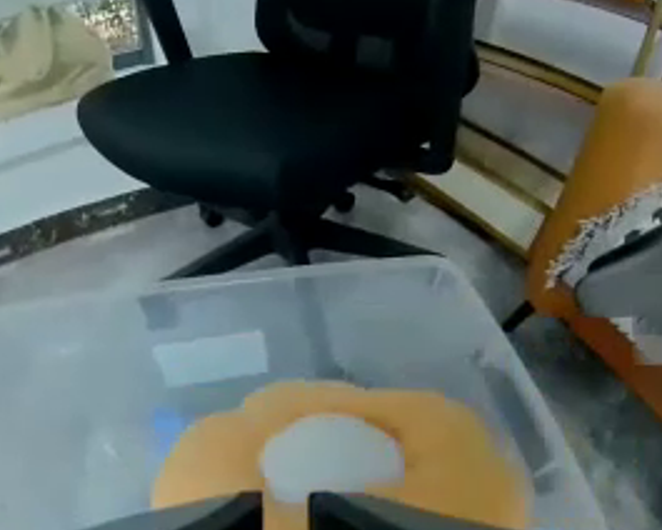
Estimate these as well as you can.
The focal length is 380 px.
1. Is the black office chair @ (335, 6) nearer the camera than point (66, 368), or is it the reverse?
Point (66, 368)
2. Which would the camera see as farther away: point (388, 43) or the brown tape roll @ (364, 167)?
Not in view
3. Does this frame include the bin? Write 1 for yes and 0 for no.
1
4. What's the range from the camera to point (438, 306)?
48 cm
